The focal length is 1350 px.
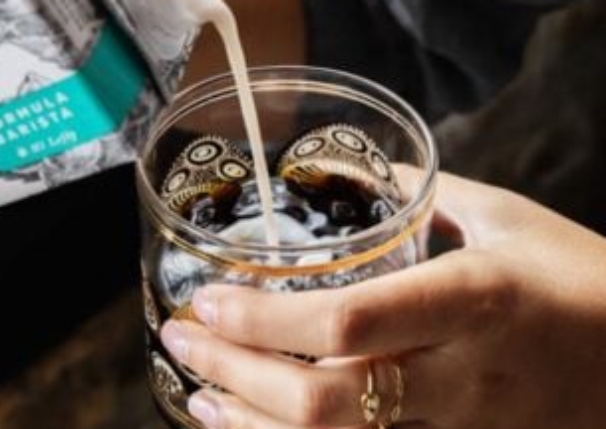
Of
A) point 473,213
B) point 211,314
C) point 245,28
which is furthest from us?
point 245,28

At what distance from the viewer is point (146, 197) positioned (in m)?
0.50

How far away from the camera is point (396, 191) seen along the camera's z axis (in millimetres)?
547

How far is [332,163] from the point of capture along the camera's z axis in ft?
1.89

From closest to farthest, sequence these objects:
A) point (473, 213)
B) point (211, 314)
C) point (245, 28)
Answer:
point (211, 314) → point (473, 213) → point (245, 28)

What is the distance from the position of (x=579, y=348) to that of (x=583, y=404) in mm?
27

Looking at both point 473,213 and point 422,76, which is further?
point 422,76

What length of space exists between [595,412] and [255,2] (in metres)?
0.30

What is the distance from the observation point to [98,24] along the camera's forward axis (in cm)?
43

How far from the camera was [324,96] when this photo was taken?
57 centimetres

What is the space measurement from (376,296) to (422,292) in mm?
22

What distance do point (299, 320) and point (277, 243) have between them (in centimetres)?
6

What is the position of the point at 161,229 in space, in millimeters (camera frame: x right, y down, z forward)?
(-53, 6, 505)

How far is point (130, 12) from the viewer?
444 millimetres

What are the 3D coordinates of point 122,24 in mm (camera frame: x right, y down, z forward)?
(-59, -62, 436)

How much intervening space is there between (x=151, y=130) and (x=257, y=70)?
0.35ft

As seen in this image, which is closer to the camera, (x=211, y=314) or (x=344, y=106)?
(x=211, y=314)

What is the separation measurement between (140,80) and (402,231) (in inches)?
4.4

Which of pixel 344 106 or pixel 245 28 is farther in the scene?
pixel 245 28

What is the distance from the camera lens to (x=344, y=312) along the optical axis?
45 centimetres

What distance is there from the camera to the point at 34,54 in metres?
0.42

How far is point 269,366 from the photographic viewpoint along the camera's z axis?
1.57ft

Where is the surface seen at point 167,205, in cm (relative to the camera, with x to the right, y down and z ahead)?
(-5, 0, 52)
